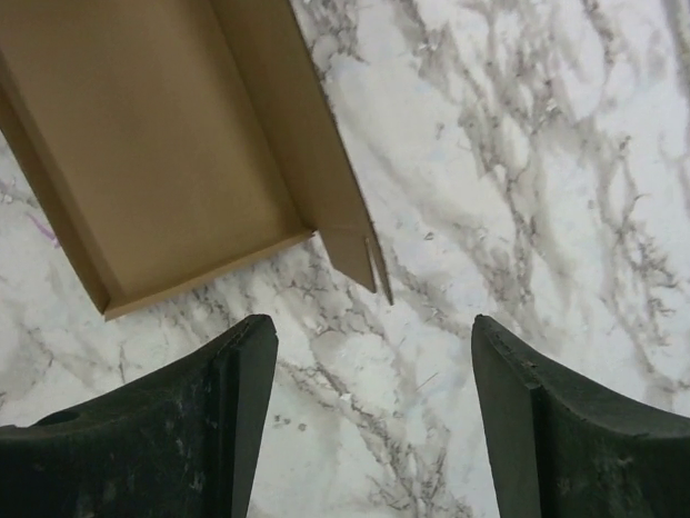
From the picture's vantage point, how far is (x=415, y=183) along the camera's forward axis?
35.5 cm

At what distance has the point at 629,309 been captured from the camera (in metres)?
0.411

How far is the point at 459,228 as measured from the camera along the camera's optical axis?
366 mm

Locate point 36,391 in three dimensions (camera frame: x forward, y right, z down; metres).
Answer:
(0.307, -0.186, 0.081)

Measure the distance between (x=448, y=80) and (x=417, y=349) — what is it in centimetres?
20.4

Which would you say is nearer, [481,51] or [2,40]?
[2,40]

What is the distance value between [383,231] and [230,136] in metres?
0.122

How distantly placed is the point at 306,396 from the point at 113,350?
0.128 metres

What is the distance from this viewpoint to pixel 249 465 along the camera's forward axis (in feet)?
0.407

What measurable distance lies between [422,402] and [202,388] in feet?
0.985

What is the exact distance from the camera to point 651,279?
1.361 feet

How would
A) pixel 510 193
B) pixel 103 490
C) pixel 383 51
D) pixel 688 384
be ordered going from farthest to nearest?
pixel 688 384
pixel 510 193
pixel 383 51
pixel 103 490

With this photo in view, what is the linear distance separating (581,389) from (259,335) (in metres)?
0.081

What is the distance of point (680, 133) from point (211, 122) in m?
0.404

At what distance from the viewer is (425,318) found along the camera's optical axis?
14.33 inches

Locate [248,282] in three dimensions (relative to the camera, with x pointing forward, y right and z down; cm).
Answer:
(33.2, -6.4, 1.6)

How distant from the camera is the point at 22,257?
0.986ft

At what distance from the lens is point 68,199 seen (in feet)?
0.992

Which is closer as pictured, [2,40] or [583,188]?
[2,40]

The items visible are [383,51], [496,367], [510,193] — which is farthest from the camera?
[510,193]

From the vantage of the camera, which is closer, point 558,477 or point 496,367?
point 558,477

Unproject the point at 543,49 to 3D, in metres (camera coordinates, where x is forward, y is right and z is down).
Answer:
(0.373, 0.159, -0.168)

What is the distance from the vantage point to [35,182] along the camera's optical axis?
298 mm
